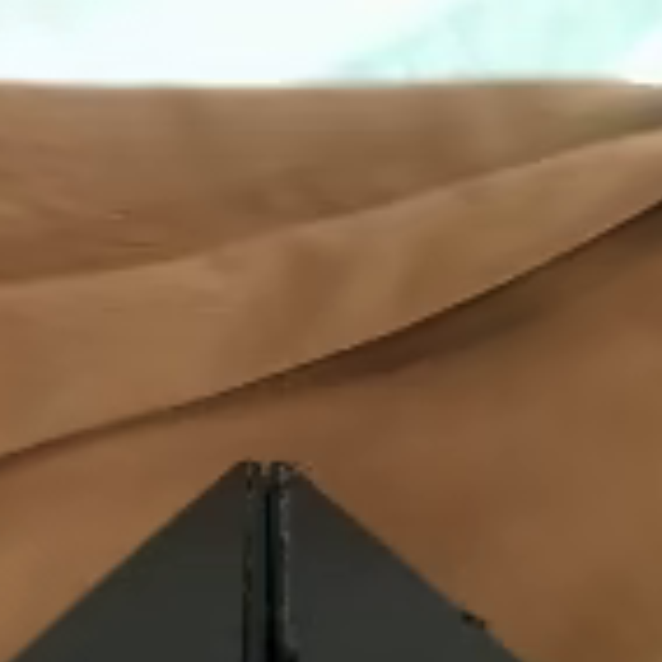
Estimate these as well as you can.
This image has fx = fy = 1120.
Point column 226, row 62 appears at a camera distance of 30.2 cm.
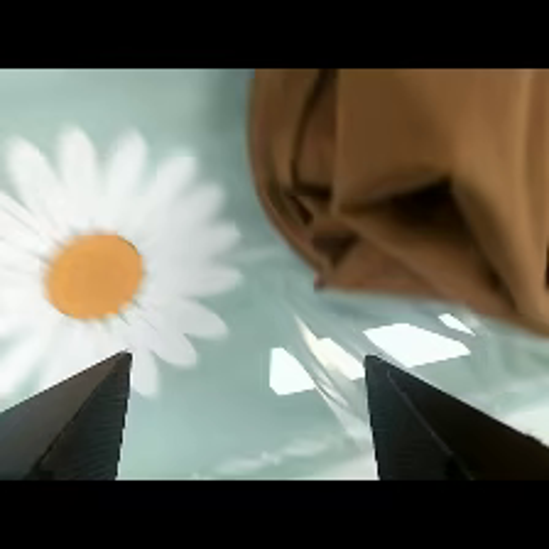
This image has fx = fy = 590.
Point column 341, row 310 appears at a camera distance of 28.1 cm.
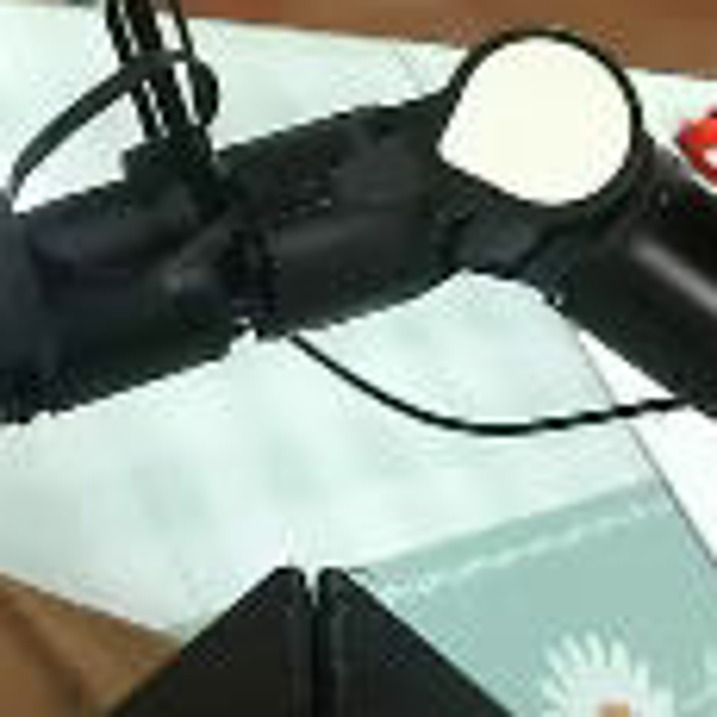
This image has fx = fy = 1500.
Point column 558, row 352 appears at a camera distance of 97.5 cm.
